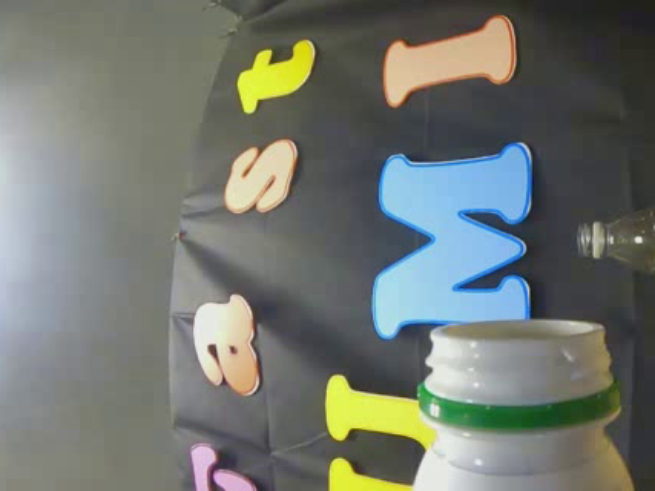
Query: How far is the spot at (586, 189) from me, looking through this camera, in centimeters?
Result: approx. 65.8 cm
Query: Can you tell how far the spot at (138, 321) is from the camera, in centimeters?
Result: approx. 134.0 cm
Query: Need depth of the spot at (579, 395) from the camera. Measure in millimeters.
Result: approx. 79 mm
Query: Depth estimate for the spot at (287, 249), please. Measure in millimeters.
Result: approx. 1026 mm
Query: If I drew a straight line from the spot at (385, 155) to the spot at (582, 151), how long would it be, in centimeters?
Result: approx. 35.8 cm
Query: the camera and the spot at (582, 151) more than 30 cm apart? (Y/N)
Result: Y
